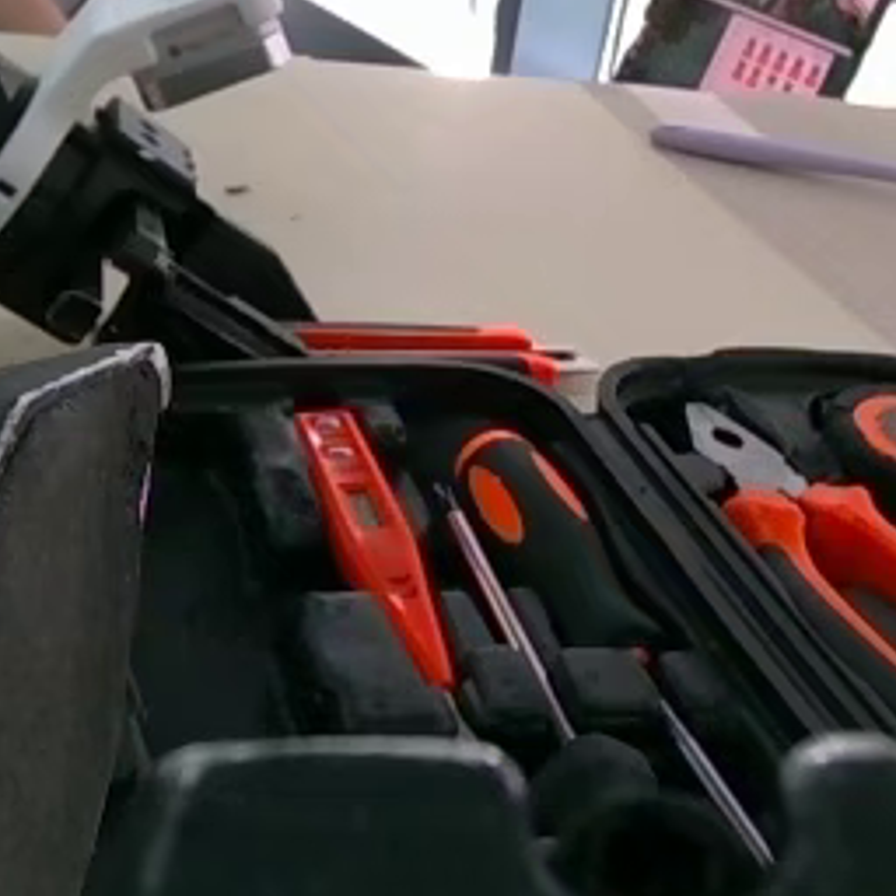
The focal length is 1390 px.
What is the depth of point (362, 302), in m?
0.481
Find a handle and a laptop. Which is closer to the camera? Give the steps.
Handle: at (537, 530), depth ≈ 32.3 cm
Laptop: at (771, 5), depth ≈ 117.8 cm
Comparison: 32.3 < 117.8
Answer: handle
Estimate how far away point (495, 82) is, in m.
0.790
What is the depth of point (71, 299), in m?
0.376
